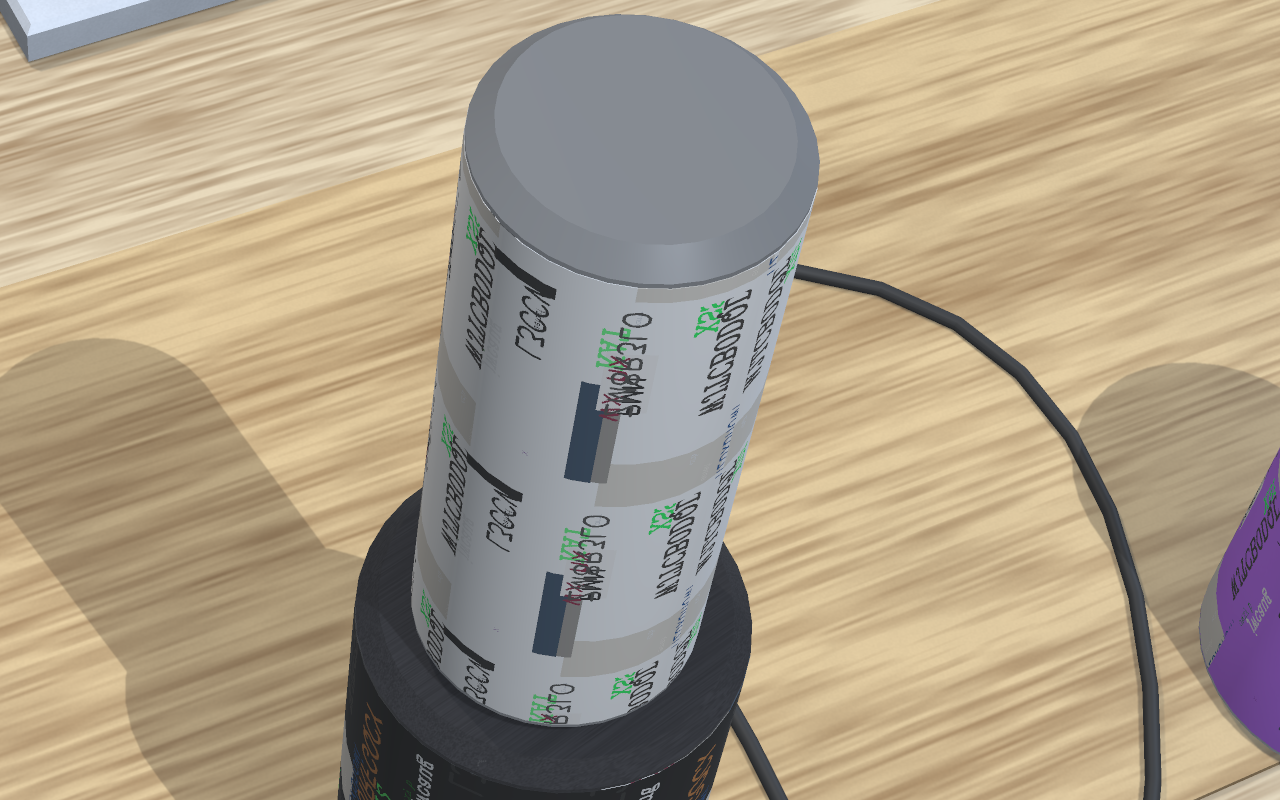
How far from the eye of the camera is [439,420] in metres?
0.472

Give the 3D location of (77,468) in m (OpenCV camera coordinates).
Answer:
(-0.138, 0.017, 0.712)

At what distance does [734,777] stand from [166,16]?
0.903ft

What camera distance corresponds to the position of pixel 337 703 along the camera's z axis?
2.237 feet

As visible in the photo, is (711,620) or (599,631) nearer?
(599,631)

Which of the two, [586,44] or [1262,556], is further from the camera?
[1262,556]

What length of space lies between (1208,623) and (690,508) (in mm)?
280

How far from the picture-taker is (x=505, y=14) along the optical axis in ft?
2.703

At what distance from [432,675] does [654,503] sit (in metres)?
0.080

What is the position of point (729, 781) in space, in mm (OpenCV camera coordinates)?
(21, 90, 683)

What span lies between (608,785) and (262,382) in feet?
0.808

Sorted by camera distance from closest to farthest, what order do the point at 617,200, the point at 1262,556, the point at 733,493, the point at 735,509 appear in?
the point at 617,200, the point at 733,493, the point at 1262,556, the point at 735,509

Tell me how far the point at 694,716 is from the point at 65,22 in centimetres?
34.7

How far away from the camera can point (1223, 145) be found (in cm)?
82.6

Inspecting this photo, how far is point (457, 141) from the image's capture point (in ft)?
2.602

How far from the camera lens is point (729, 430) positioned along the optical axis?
1.496 ft

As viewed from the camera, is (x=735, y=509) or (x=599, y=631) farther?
(x=735, y=509)

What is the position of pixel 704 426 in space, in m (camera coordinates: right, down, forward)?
(0.010, 0.004, 0.448)

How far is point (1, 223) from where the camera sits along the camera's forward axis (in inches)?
29.78

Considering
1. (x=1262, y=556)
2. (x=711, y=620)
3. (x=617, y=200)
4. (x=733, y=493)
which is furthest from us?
(x=1262, y=556)

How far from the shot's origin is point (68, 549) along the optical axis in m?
0.698

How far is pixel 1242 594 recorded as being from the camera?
0.689 metres

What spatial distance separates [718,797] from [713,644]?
15.5 cm
